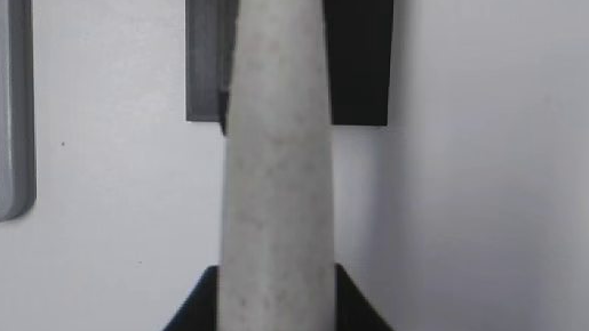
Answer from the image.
Query: Give me the fingertip distance to the knife holder at 359,43.
A: 13 cm
B: 18 cm
Result: A: 13 cm
Query: Measure the gap from the fingertips to the pale speckled handle at 277,193.
A: 17 cm
B: 7 cm
C: 11 cm
D: 4 cm
Result: D: 4 cm
